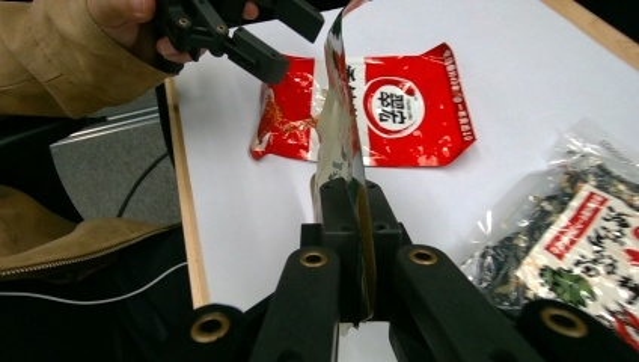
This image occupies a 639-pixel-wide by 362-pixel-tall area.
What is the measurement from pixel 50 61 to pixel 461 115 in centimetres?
36.8

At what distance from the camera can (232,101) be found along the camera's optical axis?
14.14 inches

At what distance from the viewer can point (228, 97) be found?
36.3 centimetres

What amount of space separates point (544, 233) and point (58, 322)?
403 millimetres

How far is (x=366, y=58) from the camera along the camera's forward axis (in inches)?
15.22

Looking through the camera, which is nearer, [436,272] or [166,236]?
[436,272]

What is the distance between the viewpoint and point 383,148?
0.317 metres

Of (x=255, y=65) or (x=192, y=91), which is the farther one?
(x=192, y=91)

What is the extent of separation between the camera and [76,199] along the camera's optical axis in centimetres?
109.1

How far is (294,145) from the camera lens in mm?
312

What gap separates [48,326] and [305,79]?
1.047ft

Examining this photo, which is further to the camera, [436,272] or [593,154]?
[593,154]

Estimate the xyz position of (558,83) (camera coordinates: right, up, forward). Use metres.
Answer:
(0.270, 0.110, 0.366)

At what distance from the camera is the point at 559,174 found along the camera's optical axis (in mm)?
281

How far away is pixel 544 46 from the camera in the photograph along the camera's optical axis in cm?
40.4

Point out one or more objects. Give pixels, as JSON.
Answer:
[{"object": "pouch", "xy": [344, 136]}]

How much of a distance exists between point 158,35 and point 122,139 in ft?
3.731

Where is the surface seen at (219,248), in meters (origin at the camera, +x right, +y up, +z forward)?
(-0.082, -0.055, 0.269)
